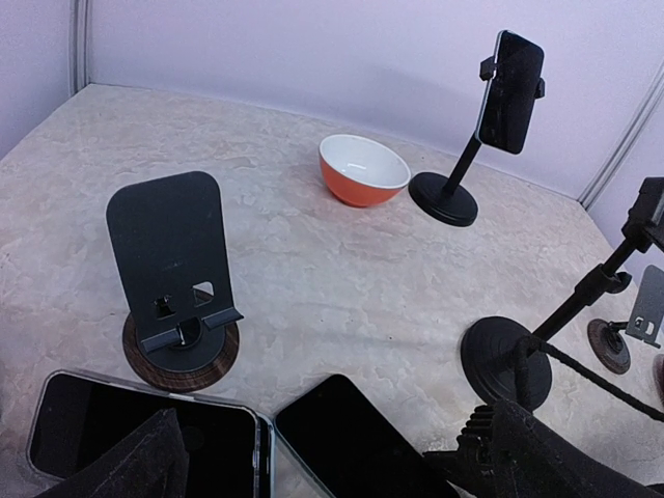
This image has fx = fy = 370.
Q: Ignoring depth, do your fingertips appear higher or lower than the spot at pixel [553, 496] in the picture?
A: higher
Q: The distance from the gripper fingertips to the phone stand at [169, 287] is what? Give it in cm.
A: 15.0
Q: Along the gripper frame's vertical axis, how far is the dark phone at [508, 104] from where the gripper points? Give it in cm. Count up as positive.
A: 7.6
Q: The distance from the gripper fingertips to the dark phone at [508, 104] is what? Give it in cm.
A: 41.3
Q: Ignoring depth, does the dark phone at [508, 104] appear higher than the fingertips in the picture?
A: yes
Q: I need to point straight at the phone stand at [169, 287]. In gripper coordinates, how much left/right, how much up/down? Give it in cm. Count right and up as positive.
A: -9.8, -2.3
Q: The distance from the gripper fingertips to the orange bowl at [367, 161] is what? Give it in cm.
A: 42.3
